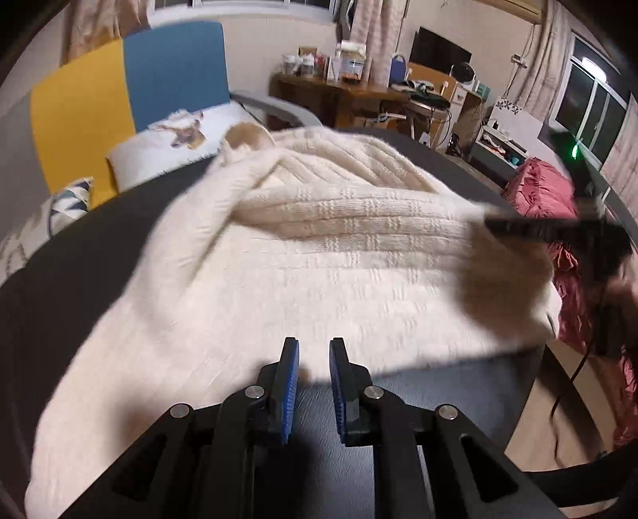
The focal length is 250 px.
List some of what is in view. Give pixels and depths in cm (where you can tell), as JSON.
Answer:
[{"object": "dark round table", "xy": [92, 224]}, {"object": "cream knitted sweater", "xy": [279, 272], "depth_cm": 19.1}, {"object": "cluttered wooden desk", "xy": [343, 88], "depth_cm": 73.8}]

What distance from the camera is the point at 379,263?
0.642 feet

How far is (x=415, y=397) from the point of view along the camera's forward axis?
0.457 feet

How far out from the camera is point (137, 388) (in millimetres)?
118

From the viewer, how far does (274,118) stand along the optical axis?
2.064ft

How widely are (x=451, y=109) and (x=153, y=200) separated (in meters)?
2.100

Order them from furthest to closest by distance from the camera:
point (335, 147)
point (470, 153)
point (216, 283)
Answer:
point (470, 153) > point (335, 147) > point (216, 283)

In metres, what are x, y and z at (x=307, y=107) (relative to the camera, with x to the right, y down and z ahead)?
(-0.033, -0.910, 1.077)

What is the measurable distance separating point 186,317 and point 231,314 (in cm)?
3.3

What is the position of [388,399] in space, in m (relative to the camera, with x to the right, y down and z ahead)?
(0.025, 0.040, 0.072)

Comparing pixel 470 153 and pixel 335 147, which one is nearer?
pixel 335 147

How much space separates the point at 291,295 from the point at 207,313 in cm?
6.3

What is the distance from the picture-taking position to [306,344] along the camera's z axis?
157mm

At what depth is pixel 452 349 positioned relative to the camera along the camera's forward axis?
0.518ft

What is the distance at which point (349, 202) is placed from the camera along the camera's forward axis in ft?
0.609

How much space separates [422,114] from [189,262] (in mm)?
1641

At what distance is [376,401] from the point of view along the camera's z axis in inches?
2.80

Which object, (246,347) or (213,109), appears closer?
(246,347)
